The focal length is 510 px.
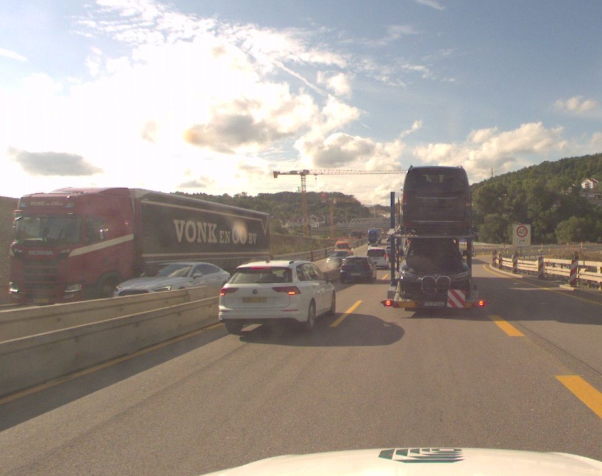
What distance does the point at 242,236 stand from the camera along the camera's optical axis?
28505 mm

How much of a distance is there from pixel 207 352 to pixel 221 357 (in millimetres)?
440

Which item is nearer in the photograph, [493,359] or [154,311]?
[493,359]

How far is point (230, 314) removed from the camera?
9.60 m

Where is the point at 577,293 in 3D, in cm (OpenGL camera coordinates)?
(1027, -201, -1711)

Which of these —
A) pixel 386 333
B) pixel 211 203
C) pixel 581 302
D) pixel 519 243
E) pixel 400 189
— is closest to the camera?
pixel 386 333

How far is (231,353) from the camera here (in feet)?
29.2

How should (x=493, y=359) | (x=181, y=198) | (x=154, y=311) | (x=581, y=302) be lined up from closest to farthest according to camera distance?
(x=493, y=359), (x=154, y=311), (x=581, y=302), (x=181, y=198)

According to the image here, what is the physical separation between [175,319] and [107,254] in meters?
8.77

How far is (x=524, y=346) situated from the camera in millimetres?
7708

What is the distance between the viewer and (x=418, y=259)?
1280 cm

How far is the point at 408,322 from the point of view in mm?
11164

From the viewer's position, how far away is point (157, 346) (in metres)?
9.60

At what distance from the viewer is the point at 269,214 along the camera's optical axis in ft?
109

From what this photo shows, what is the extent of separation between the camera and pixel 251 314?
9485mm

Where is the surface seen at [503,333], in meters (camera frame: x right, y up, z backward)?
(3.96, -1.83, -9.28)

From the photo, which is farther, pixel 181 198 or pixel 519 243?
pixel 519 243

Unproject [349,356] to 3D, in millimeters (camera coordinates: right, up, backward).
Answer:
(780, -1776, -7655)

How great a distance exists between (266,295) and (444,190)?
5.61m

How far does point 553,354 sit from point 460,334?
235 cm

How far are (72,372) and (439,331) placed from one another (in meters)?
6.09

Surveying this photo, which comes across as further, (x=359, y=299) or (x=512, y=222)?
(x=512, y=222)

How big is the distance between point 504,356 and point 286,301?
4084mm
